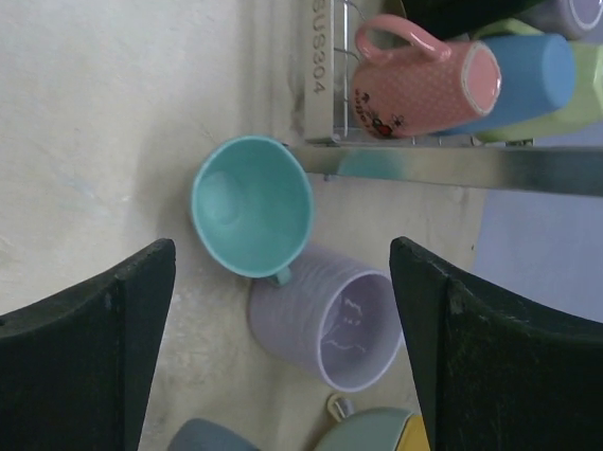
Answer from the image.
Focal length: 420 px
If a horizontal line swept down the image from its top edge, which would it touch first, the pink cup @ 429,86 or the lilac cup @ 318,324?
the pink cup
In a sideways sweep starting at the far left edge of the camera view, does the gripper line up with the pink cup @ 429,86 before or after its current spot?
after
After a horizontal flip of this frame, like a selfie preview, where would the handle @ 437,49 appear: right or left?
left
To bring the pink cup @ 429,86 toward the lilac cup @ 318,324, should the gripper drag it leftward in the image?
yes
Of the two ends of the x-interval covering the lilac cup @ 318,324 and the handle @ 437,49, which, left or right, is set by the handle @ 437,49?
right
